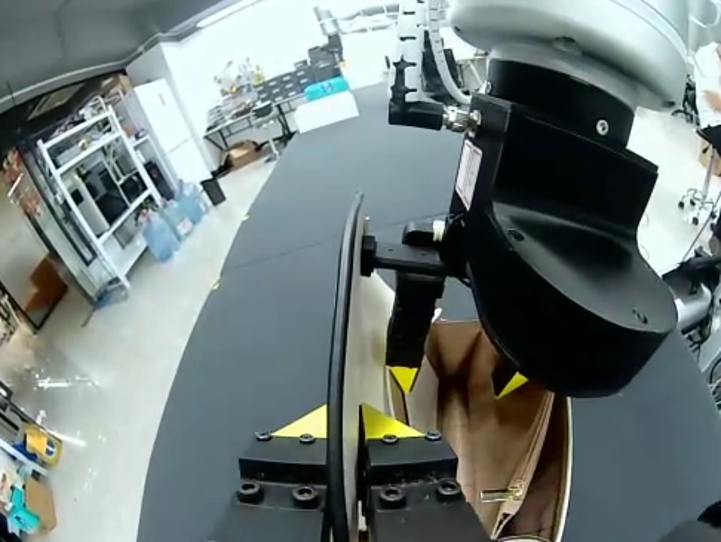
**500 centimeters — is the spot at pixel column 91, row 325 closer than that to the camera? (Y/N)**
Y.

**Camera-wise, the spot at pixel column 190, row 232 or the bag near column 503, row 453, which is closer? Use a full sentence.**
Of the spot at pixel column 190, row 232 and the bag near column 503, row 453, the one in front from the camera's view is the bag near column 503, row 453.

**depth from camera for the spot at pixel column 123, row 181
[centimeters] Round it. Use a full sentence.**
The spot at pixel column 123, row 181 has a depth from the camera of 292 centimeters.

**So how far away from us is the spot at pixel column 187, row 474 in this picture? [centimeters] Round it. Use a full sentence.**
In camera coordinates, the spot at pixel column 187, row 474 has a depth of 27 centimeters.

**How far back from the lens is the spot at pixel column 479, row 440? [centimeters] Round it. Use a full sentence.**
The z-distance from the camera to the spot at pixel column 479, row 440 is 23 centimeters.

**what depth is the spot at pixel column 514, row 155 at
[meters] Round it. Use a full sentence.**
The depth of the spot at pixel column 514, row 155 is 0.10 meters.

